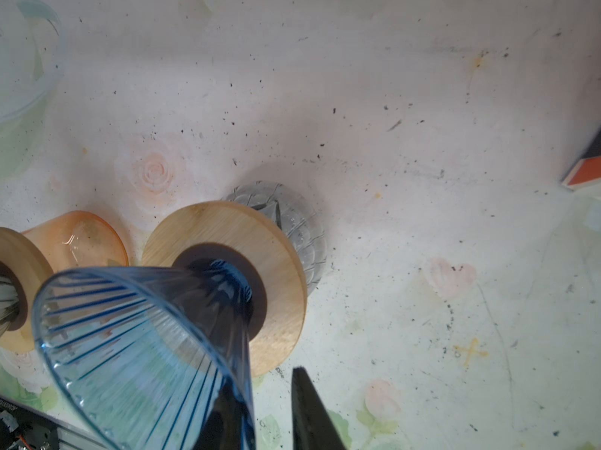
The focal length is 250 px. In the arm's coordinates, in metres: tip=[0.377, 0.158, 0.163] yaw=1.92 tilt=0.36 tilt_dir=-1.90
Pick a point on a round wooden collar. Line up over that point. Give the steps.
Round wooden collar: at (225, 224)
Spot straight below the gripper: (286, 320)
Offset right in the image ≈ -0.032 m
Offset up in the image ≈ 0.047 m
Image right, in the arm's axes = (cos(yaw), sin(yaw)) = (cos(1.92), sin(1.92)) = (-0.342, 0.940)
Image up, in the arm's axes = (-sin(yaw), cos(yaw)) = (-0.940, -0.342)
Move = offset right × image right + offset up × image up = -0.032 × (-0.342, 0.940) + 0.047 × (-0.940, -0.342) = (-0.033, -0.046) m
Goal = tip + move = (0.377, 0.158) + (-0.033, -0.046) = (0.344, 0.112) m
Distance to move = √((-0.033)² + (-0.046)²) = 0.057 m
Lined up to begin with (within 0.02 m)? 0.057 ≥ 0.02, so no
